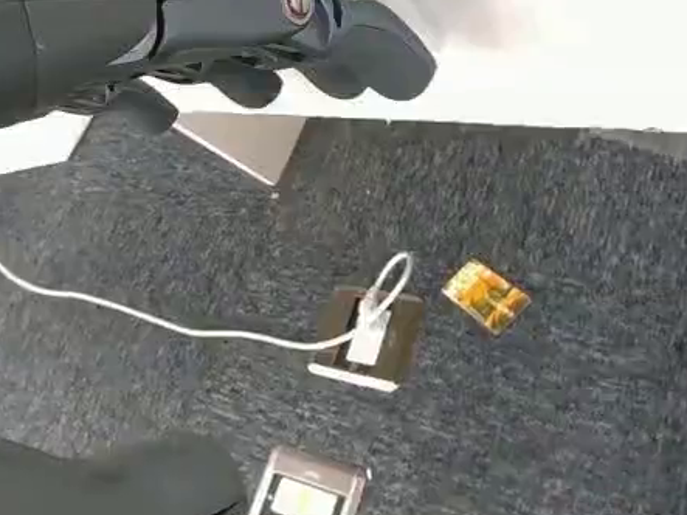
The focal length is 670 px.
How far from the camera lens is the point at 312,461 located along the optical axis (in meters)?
0.730

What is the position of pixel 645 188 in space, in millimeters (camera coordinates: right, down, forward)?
(322, -76, 774)

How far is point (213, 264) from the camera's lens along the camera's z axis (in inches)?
35.97

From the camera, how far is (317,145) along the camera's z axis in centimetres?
96.2

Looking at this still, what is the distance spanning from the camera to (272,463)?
744 mm

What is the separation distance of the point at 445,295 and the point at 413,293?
1.47 inches

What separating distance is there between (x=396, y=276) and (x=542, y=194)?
191mm

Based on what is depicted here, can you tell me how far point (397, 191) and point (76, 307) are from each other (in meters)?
0.504

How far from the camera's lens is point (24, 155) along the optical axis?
47.08 inches

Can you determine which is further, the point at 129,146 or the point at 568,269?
the point at 129,146

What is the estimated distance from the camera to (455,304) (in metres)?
0.772

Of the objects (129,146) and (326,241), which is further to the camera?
(129,146)

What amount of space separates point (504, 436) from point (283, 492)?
0.239 metres

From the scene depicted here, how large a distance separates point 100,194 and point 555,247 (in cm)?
71.4

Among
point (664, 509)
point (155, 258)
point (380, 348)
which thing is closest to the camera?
point (664, 509)

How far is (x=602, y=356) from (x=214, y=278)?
47.8 centimetres

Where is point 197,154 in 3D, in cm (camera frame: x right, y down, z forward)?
(-23.4, -16.5, 103.8)

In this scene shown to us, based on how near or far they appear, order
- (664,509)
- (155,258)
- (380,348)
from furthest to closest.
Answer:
(155,258) > (380,348) > (664,509)

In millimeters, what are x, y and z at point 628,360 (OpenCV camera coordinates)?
(270, 99, 688)

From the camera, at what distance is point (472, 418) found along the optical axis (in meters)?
0.703

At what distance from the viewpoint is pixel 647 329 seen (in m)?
0.698

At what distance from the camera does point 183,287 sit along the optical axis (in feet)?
2.990

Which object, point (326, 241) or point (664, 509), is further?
point (326, 241)
